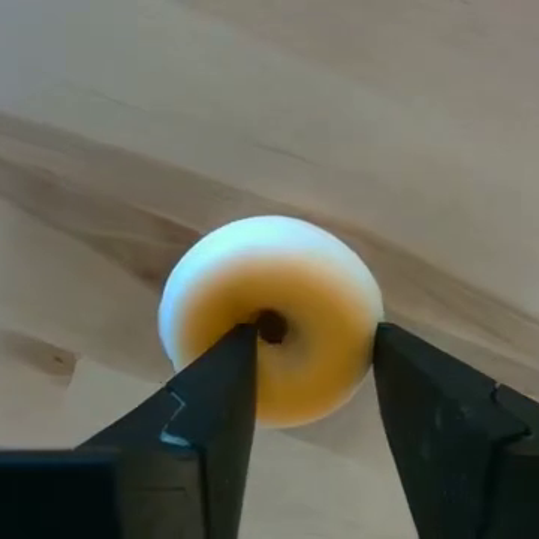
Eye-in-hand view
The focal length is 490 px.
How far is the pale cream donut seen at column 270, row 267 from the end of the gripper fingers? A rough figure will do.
0.02 m.
